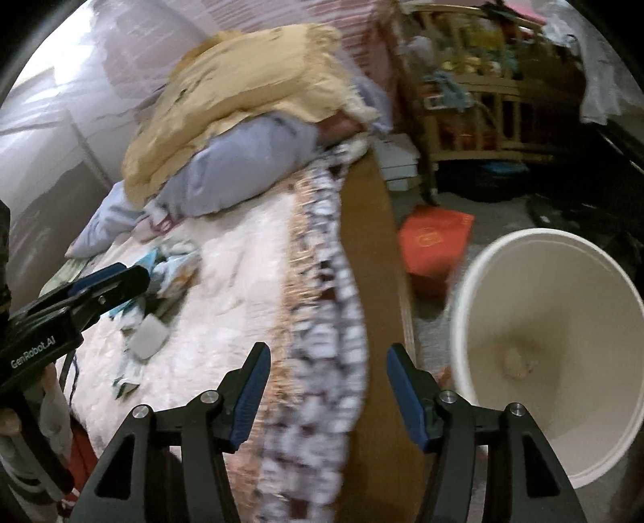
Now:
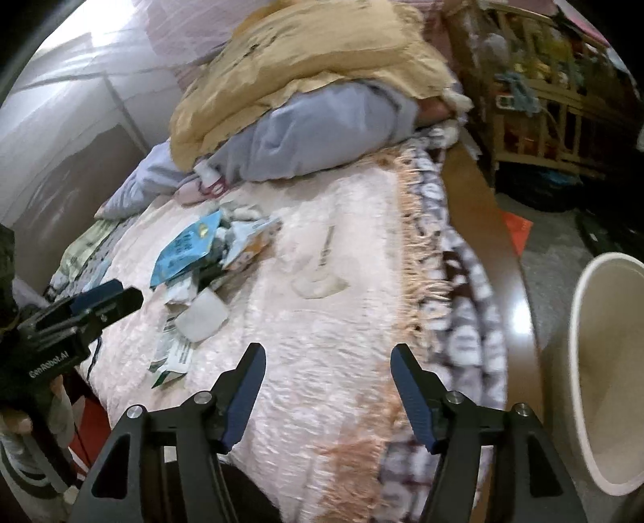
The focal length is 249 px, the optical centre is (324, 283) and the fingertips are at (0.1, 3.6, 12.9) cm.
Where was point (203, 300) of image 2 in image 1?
[148, 324]
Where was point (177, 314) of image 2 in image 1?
[129, 337]
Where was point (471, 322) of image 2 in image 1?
[329, 321]
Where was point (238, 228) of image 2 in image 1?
[170, 262]
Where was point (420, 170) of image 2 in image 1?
[316, 189]
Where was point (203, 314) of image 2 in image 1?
[148, 335]
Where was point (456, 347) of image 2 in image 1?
[312, 343]
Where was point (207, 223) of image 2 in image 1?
[147, 260]
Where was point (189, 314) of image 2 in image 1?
[138, 336]
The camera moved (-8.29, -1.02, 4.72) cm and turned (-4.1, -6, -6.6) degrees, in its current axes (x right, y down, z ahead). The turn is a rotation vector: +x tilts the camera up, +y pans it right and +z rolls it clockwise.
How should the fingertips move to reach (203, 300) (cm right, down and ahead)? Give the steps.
In image 1: (148, 324)
Lens distortion: too large to triangulate
Estimated depth ~ 25.3 cm
Right of the camera ~ -13.3 cm
Down from the camera ~ 1.9 cm
Offset = (right, down, depth) - fingertips = (-13.3, 1.9, 25.3) - (0.1, 3.6, 12.9) = (-13.4, -1.7, 12.4) cm
Between the fingers? no
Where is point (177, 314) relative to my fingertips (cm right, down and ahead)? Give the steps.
In image 1: (129, 337)
Lens distortion: too large to triangulate
Estimated depth ~ 25.1 cm
Right of the camera ~ -17.0 cm
Down from the camera ~ 3.5 cm
Offset = (right, down, depth) - fingertips = (-17.0, 3.5, 25.1) - (0.1, 3.6, 12.9) = (-17.1, -0.1, 12.2) cm
Between the fingers? no
